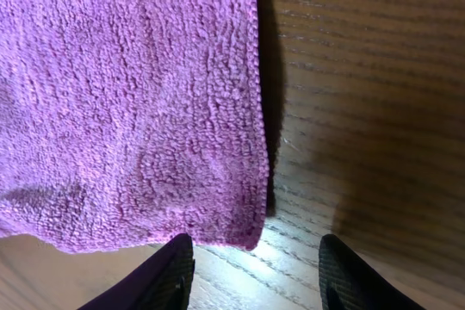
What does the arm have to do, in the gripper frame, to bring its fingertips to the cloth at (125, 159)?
5.2 centimetres to the left, then 2.2 centimetres up, then 2.9 centimetres forward.

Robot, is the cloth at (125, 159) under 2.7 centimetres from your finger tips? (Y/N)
N.

